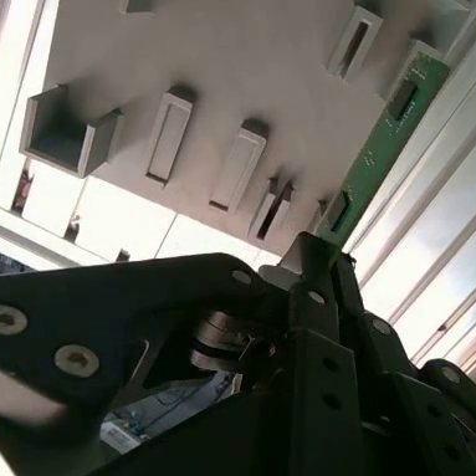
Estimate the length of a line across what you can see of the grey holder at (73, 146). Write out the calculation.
Physical size ≈ 4.8 cm
Opposite edges: (27, 113), (110, 146)
Size in the image = √((110 - 27)² + (146 - 113)²) = 89 px
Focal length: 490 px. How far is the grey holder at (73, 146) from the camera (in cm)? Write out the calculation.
Depth = focal length · physical size / size in the image = 490 · 4.8 / 89 = 26.4 cm
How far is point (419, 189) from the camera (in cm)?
32.6
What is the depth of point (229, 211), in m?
0.321
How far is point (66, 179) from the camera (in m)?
0.331
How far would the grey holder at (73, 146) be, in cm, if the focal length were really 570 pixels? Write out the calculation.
Depth = focal length · physical size / size in the image = 570 · 4.8 / 89 = 30.7 cm
